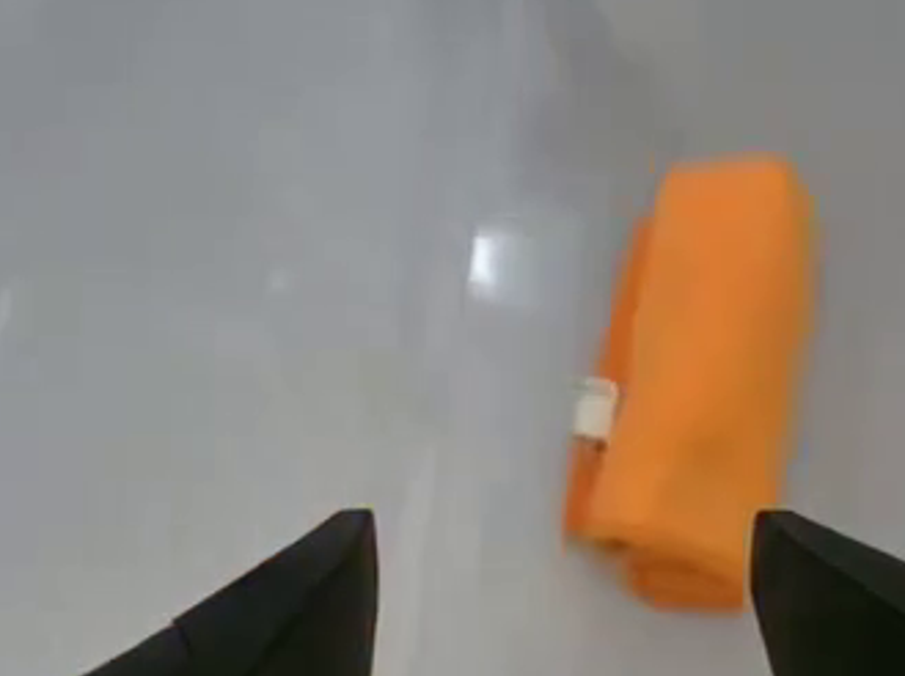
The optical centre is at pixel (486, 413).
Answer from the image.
**Question:** Determine the vector, in cm, from the camera's origin to the small white label, with components along x forward, y left, z up.
**Answer:** [29.3, -3.7, 0.4]

